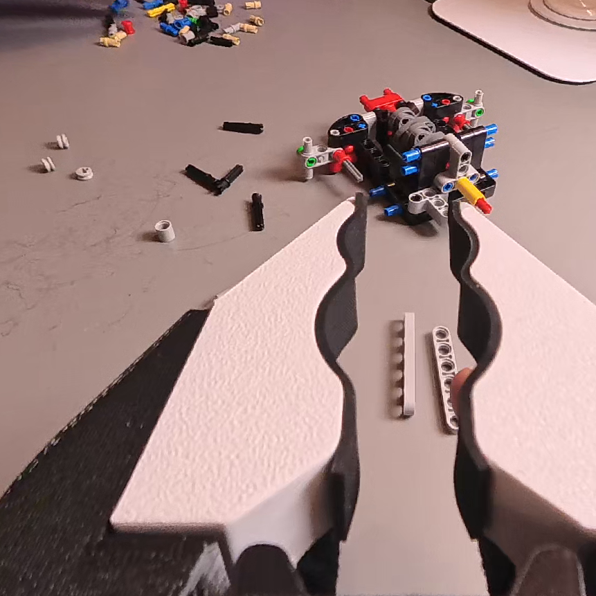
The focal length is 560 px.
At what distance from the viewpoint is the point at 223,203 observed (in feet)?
0.993

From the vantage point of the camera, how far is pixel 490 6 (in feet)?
1.443

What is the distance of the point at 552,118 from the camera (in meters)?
0.331

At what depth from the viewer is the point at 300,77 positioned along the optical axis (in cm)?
38.4

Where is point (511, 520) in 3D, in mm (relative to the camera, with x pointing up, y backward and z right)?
(-28, -69, 28)

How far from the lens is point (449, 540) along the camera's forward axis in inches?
7.17

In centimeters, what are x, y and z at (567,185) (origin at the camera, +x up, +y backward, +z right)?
(6.5, -28.8, 15.5)

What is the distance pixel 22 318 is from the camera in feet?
0.865

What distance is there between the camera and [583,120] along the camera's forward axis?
0.328 m

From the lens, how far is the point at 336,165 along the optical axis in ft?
0.991

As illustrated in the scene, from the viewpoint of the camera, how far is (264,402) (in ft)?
0.269
